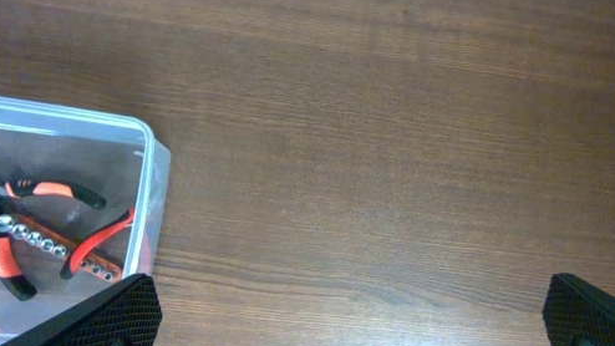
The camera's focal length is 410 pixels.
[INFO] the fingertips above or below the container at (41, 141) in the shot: Below.
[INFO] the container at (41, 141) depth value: 408 millimeters.
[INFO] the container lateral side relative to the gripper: Left.
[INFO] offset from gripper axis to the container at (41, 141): Left: 313 millimeters / down: 93 millimeters.
